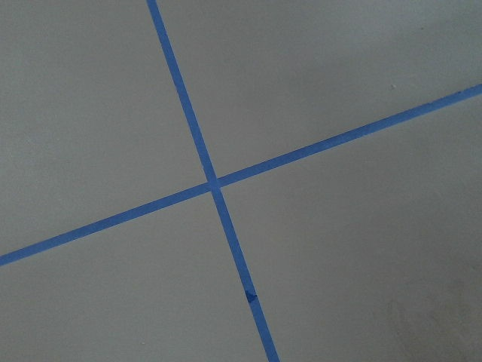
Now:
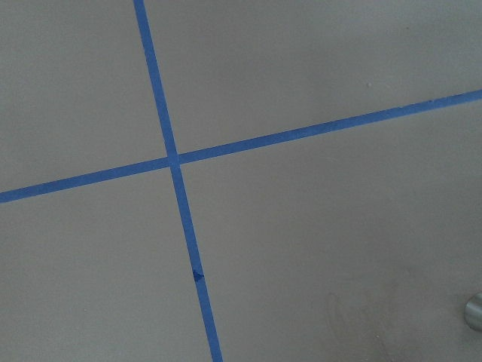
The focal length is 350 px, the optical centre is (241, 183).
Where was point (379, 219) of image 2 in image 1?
[430, 216]
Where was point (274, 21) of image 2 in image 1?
[292, 43]
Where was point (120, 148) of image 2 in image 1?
[162, 179]
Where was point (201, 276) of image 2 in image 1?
[254, 296]
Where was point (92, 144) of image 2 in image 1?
[136, 179]
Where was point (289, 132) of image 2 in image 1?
[322, 142]
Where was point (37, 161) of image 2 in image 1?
[88, 201]
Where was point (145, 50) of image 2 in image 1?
[177, 87]
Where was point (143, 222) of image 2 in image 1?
[191, 248]
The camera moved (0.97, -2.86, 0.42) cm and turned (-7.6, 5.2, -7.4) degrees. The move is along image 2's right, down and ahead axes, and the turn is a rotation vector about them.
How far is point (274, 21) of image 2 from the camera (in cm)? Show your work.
Same point in image 1: (292, 43)
Lens distortion: small
Without the rotation = (292, 43) rotated by (7.6, -5.2, 7.4) degrees = (284, -6)
Parallax in y = -6 - 21 = -27 px
Pixels from centre = -6 - 183 = -189 px
Depth = (focal length · move down - pixels from centre · move ahead) / parallax = (350 · (-2.86) - (-189) · 0.42) / (-27) = (-1001 - (-79.38)) / (-27) = -921.62 / (-27) = 34.1 cm
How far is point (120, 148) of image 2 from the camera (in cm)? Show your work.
Same point in image 1: (162, 179)
Lens distortion: small
Without the rotation = (162, 179) rotated by (7.6, -5.2, 7.4) degrees = (131, 119)
Parallax in y = 119 - 148 = -29 px
Pixels from centre = 119 - 183 = -64 px
Depth = (focal length · move down - pixels from centre · move ahead) / parallax = (350 · (-2.86) - (-64) · 0.42) / (-29) = (-1001 - (-26.88)) / (-29) = -974.12 / (-29) = 33.6 cm
